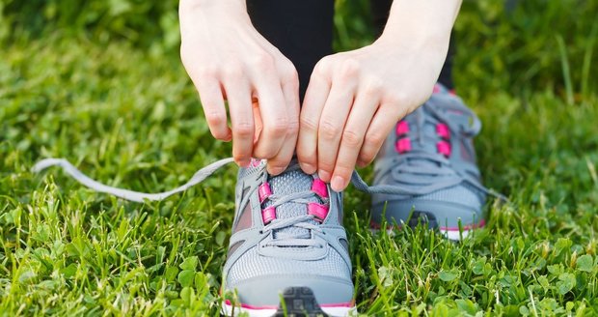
Operator: the gray sneaker seen at (431, 169) how wide
In cm, please. Roughly is fine.
Robot: 10 cm.
Operator: What is the distance between the camera and the gray sneaker seen at (431, 169), in cm? Roughly is fine.
Robot: 106 cm.
